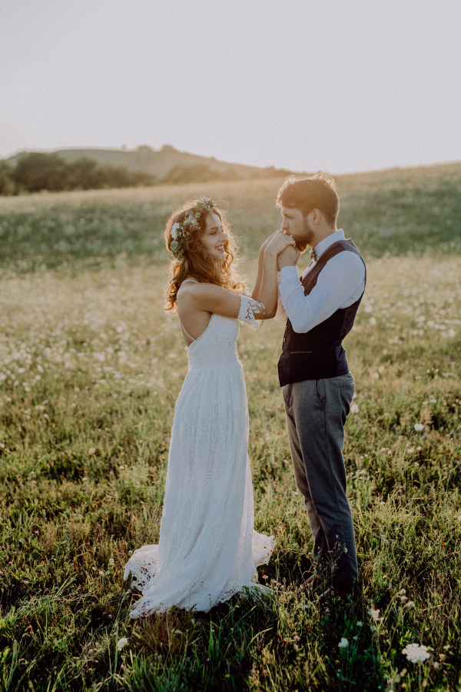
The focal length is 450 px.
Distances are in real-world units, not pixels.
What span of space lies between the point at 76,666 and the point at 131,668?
33cm

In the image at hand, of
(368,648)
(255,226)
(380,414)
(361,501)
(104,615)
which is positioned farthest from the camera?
(255,226)

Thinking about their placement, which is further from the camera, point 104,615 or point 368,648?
point 104,615

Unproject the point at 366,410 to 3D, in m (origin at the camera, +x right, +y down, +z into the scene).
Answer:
(1.65, 0.78, 5.46)

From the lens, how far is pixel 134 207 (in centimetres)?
2994

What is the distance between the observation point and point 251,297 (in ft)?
11.3

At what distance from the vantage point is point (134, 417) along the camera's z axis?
18.6 ft

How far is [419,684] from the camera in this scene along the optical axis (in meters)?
2.34

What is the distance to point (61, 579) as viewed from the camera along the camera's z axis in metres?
3.45

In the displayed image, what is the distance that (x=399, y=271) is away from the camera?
44.0ft

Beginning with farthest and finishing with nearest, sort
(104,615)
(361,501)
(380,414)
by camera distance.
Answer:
(380,414), (361,501), (104,615)

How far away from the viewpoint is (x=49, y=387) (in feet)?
21.9

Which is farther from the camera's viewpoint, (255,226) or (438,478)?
(255,226)

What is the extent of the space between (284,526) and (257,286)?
204 centimetres

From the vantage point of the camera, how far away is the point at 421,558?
329 centimetres

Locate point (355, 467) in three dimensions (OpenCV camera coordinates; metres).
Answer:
(1.26, 1.22, 4.57)

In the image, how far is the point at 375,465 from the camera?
4.45 metres

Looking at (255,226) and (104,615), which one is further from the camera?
(255,226)

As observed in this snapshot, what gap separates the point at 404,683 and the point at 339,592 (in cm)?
74

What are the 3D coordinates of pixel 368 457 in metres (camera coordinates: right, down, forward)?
(1.38, 1.12, 4.53)

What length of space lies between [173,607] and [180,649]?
382 mm

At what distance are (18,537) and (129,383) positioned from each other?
310 centimetres

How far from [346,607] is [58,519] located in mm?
2557
